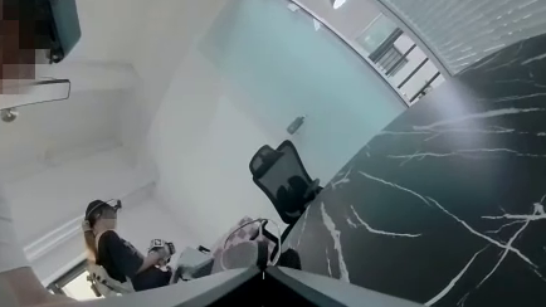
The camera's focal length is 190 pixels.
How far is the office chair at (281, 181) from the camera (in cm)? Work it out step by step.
Actual size: about 44.5 cm
Opposite edges: (265, 194), (304, 165)
Apparent size = sqrt((304 - 265)^2 + (194 - 165)^2) = 49 px
Depth = focal length * actual size / apparent size = 190 * 44.5 / 49 = 172.6 cm
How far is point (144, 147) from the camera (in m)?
2.606
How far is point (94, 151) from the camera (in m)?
2.517
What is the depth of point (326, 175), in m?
1.773
